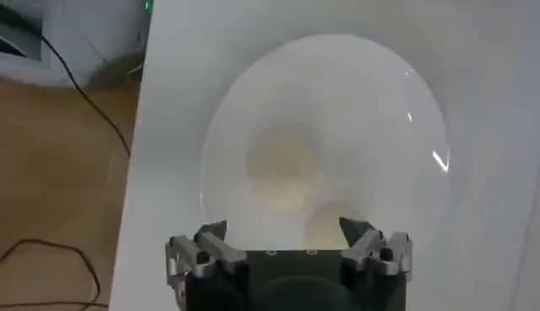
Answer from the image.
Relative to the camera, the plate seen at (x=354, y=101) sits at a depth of 32.5 cm.
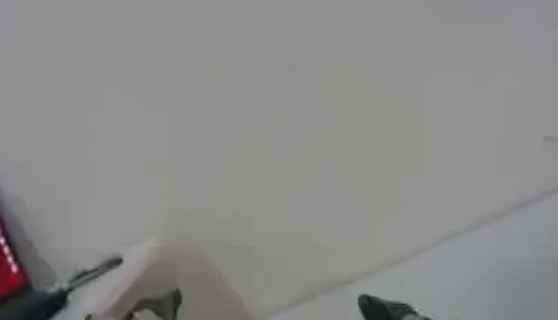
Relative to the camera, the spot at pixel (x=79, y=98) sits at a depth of 68.7 cm.
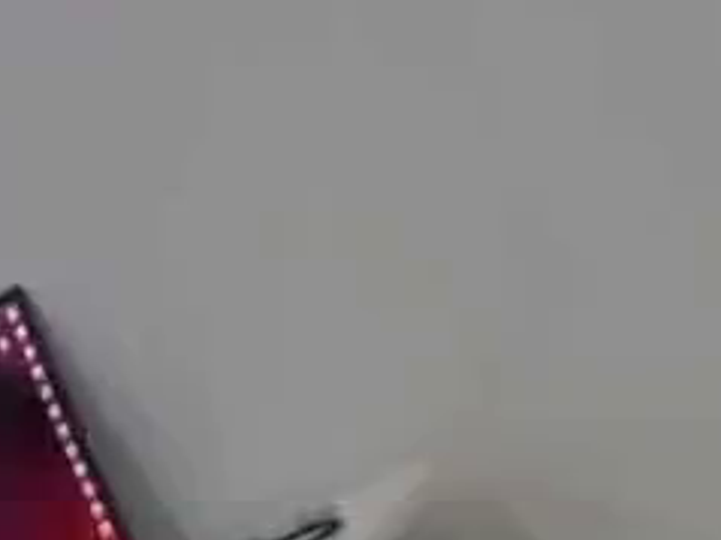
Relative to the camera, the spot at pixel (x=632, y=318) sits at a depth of 66.9 cm.
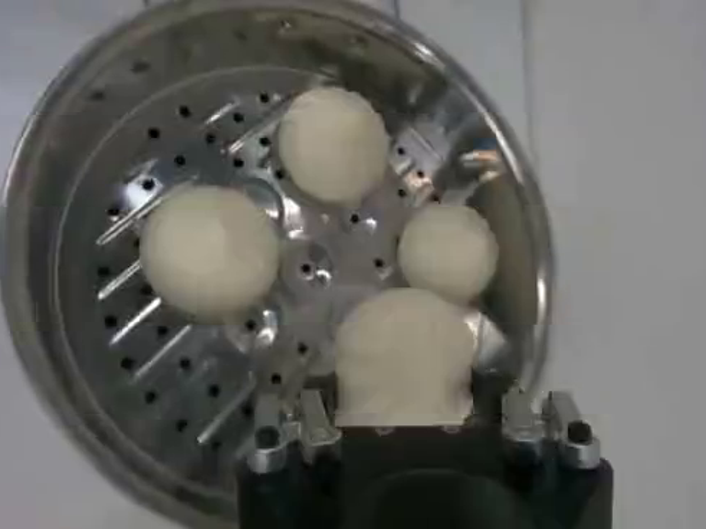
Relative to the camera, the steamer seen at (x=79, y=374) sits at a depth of 25.3 cm.
